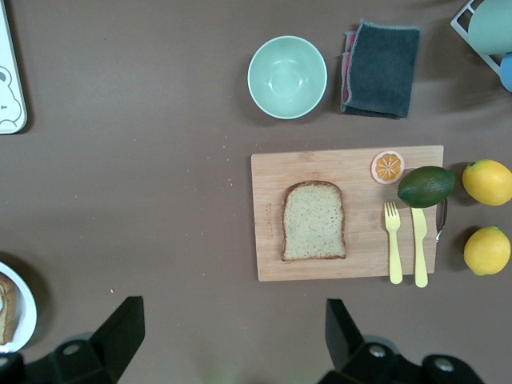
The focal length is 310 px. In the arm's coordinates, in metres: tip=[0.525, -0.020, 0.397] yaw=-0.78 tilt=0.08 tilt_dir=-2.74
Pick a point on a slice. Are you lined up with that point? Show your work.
Slice: pixel (313, 220)
Going straight down, the gripper lands at: (256, 185)
Error right in the image ≈ 0.101 m
Error up in the image ≈ -0.063 m
Image right, in the arm's axes = (cos(yaw), sin(yaw)) = (cos(-0.78), sin(-0.78)) = (0.711, -0.703)
Image up, in the arm's axes = (-sin(yaw), cos(yaw)) = (0.703, 0.711)
Move = error right · image right + error up · image up = 0.101 · (0.711, -0.703) + (-0.063) · (0.703, 0.711) = (0.028, -0.116) m
Target = tip + move = (0.525, -0.020) + (0.028, -0.116) = (0.553, -0.136) m
Length of the move = √(0.028² + (-0.116)²) = 0.119 m
Lined up (within 0.02 m)? 0.119 ≥ 0.02, so no
